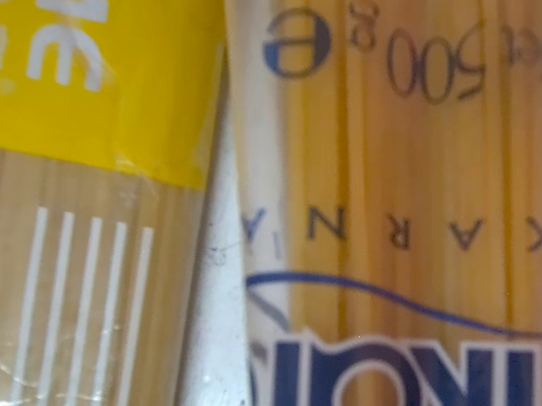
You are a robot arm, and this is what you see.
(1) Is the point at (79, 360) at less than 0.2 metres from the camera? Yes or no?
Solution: Yes
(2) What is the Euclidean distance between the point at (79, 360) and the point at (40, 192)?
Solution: About 0.036 metres
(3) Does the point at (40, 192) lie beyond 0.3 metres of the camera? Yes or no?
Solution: No
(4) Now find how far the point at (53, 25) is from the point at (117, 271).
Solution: About 0.052 metres
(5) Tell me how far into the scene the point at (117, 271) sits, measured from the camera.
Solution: About 0.128 metres
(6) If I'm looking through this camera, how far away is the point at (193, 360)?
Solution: About 0.137 metres
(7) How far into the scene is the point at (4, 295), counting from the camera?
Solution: About 0.130 metres
